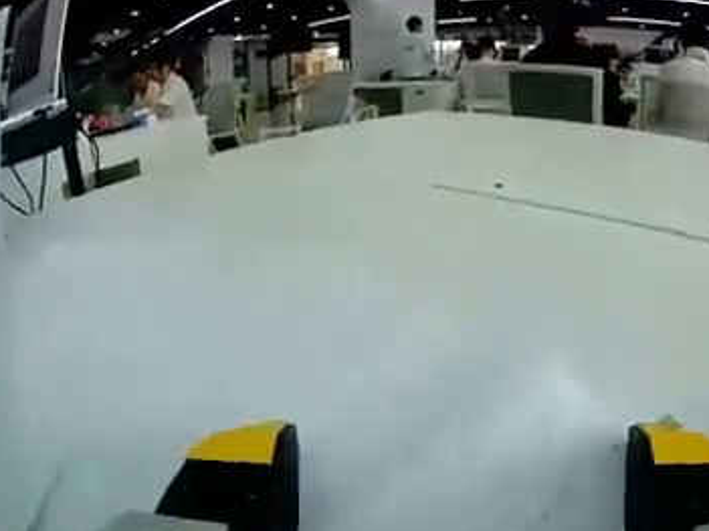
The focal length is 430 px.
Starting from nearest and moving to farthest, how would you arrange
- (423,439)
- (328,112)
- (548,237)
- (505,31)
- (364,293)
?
1. (423,439)
2. (364,293)
3. (548,237)
4. (328,112)
5. (505,31)

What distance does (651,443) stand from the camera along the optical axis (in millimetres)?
78

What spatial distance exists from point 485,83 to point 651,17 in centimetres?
364.7

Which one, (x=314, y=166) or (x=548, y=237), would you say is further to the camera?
(x=314, y=166)

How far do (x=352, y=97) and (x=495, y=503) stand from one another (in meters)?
2.35

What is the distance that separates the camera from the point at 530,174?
404 mm

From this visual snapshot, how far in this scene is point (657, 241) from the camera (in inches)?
9.03

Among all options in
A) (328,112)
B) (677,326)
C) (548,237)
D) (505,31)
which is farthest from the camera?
(505,31)

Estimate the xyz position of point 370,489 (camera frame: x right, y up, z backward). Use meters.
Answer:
(0.001, -0.064, -0.111)

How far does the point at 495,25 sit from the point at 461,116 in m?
5.03

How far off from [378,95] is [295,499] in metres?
3.86

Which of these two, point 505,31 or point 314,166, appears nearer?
point 314,166

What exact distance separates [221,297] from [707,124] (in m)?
2.31

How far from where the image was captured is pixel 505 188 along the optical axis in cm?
36.4

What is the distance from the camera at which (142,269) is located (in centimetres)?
28.1

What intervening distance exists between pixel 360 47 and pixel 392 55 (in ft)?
1.60

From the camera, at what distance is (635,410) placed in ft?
0.38

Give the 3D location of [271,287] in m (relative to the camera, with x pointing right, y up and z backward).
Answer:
(-0.047, -0.013, -0.237)

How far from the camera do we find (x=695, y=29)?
5.002 feet

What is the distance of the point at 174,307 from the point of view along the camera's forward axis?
0.23m

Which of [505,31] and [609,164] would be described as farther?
[505,31]

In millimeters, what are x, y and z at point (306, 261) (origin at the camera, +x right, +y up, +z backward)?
(-30, 2, -264)

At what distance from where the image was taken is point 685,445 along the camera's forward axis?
7.3 cm
